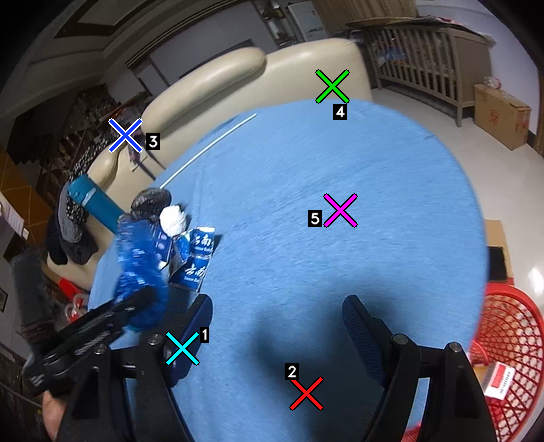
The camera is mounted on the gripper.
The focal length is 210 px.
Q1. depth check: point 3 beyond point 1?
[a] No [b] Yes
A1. [b] Yes

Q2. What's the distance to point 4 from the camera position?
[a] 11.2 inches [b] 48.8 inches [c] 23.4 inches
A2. [c] 23.4 inches

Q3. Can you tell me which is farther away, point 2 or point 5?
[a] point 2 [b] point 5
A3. [b] point 5

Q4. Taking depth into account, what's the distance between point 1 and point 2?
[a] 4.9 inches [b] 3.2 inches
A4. [a] 4.9 inches

